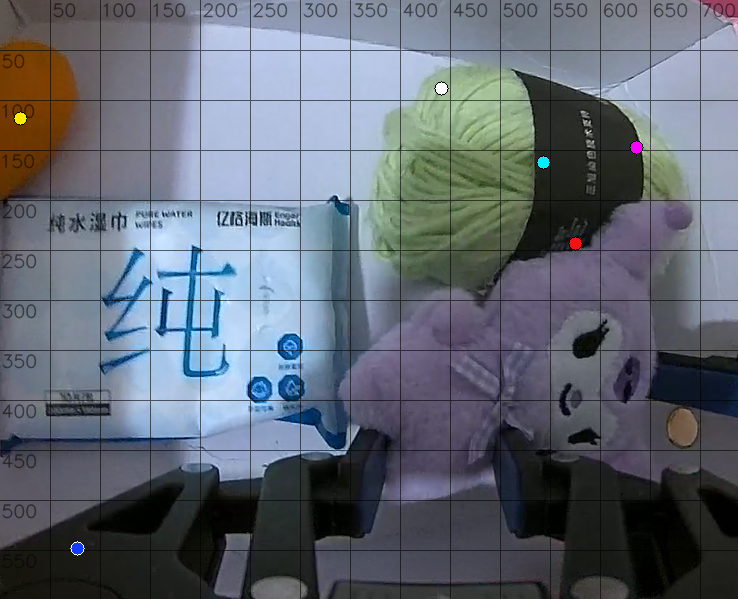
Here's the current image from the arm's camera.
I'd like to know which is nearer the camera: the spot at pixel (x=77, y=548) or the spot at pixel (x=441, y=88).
the spot at pixel (x=77, y=548)

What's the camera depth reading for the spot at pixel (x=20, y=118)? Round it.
about 14 centimetres

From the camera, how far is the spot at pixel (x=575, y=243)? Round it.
about 16 centimetres

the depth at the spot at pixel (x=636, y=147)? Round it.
about 16 centimetres

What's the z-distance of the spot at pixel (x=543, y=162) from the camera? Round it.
about 15 centimetres

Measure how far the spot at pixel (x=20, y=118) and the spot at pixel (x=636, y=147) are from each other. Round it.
about 20 centimetres

